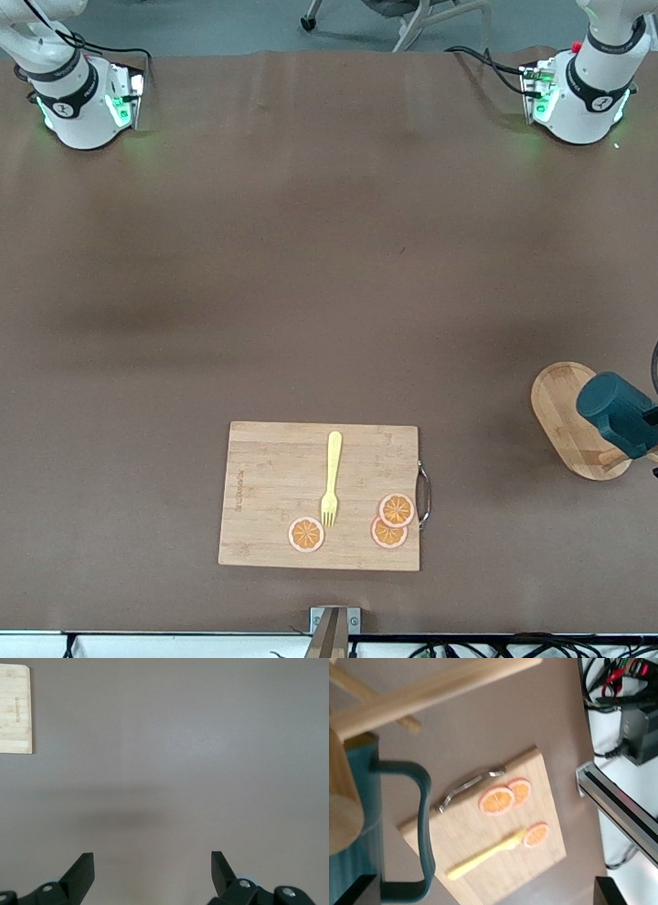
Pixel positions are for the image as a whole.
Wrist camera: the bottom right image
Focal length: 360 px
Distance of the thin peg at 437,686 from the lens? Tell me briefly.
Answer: 12.2 centimeters.
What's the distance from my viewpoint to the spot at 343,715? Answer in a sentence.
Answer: It's roughly 12.6 centimeters from the lens.
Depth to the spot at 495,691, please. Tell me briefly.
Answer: Depth: 46.0 centimeters.
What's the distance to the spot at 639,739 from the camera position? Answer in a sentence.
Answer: It's 61.1 centimeters away.
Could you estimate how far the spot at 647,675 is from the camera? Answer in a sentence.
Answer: That's 56.7 centimeters.
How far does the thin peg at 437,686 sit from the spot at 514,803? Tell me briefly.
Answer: approx 47.2 centimeters
